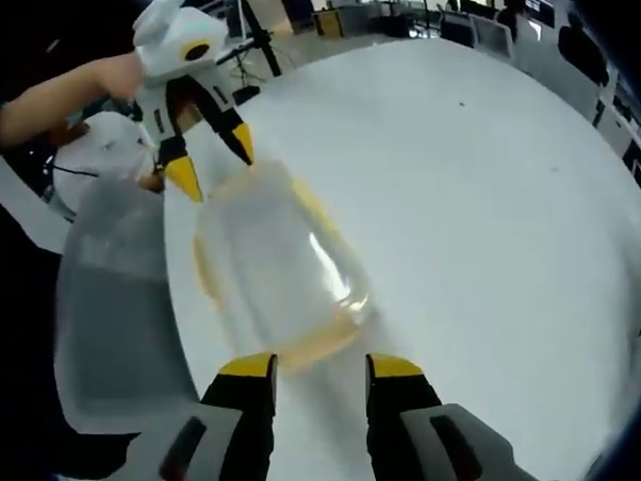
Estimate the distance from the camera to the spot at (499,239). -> 19.3 centimetres
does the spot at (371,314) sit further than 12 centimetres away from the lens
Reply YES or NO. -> YES
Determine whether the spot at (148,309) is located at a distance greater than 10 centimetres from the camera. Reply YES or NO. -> YES
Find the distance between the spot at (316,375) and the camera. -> 18.3 centimetres
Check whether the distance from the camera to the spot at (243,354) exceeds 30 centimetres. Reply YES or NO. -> NO
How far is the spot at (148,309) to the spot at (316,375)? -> 24.9 centimetres
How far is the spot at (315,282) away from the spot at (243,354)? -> 11.2 centimetres
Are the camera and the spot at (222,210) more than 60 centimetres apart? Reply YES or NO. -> NO
